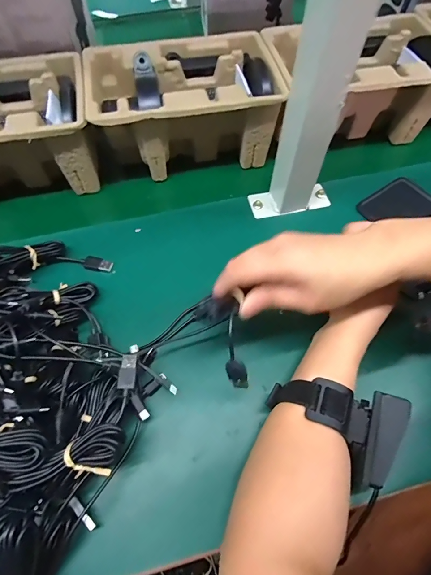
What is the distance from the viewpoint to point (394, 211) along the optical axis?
1.443 feet

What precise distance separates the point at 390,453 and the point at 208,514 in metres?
0.155

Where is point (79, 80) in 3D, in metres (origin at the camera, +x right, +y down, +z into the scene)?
(-0.156, -0.236, 0.387)

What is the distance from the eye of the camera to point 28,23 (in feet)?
1.424

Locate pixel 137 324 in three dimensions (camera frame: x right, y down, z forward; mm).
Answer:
(-87, 41, 375)

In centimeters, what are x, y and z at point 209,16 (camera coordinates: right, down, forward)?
(-1.1, -46.5, 58.0)

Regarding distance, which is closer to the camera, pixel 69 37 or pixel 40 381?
pixel 40 381

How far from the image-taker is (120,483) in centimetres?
29.3

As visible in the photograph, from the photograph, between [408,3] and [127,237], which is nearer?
[127,237]

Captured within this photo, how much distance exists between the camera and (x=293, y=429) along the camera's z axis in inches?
10.23

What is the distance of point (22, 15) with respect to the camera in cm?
42.9

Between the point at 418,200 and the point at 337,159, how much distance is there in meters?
0.136

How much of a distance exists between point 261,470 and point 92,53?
0.496m

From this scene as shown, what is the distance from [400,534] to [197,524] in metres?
0.195

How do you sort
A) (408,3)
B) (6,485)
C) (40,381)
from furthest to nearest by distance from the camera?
(408,3) > (40,381) > (6,485)

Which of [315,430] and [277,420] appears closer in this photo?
[315,430]

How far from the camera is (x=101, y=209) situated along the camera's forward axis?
471mm

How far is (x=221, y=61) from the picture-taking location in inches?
16.83

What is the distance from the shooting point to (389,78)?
40.1 centimetres

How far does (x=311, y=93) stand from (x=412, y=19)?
0.318m

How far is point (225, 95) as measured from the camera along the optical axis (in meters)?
0.380

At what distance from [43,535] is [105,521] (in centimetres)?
4.7

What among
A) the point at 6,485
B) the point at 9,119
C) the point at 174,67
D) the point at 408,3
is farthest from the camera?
the point at 408,3
